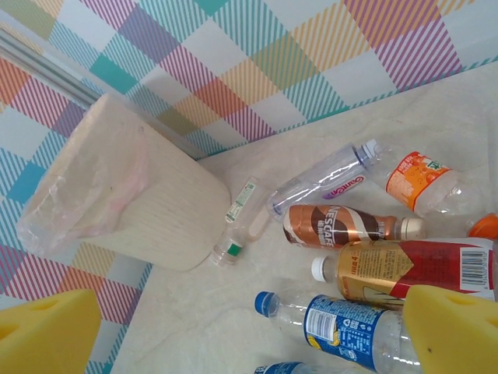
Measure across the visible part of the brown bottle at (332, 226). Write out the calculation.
Physical span: about 16.4 cm
Edges: (282, 224), (423, 231)
Span in pixels = sqrt((423 - 282)^2 + (231 - 224)^2) = 141 px
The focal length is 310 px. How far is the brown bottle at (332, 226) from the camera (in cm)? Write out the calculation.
Depth = focal length * physical span / span in pixels = 310 * 16.4 / 141 = 36.1 cm
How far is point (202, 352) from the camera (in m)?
0.490
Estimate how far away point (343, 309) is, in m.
0.305
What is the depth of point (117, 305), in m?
0.743
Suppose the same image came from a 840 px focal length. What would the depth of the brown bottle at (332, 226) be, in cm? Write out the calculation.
Depth = focal length * physical span / span in pixels = 840 * 16.4 / 141 = 97.7 cm
